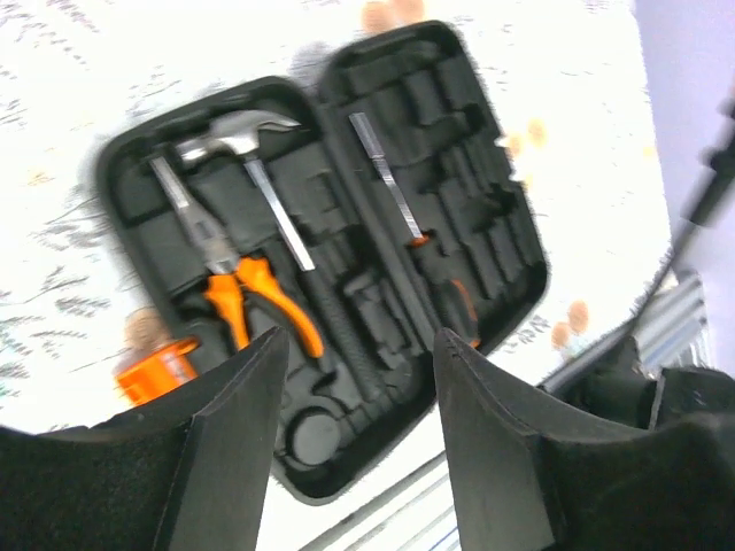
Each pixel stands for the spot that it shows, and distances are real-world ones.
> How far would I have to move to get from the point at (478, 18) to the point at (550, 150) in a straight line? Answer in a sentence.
They're about 149mm apart.
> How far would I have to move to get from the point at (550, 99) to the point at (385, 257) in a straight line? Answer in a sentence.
They're about 295mm apart.
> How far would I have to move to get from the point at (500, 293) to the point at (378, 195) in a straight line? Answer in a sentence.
They're about 147mm apart.
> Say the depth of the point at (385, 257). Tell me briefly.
Close to 309mm.
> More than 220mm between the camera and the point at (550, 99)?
Yes
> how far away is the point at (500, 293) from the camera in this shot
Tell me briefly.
Close to 388mm.
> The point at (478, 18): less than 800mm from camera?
Yes
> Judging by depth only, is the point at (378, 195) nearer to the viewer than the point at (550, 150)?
Yes
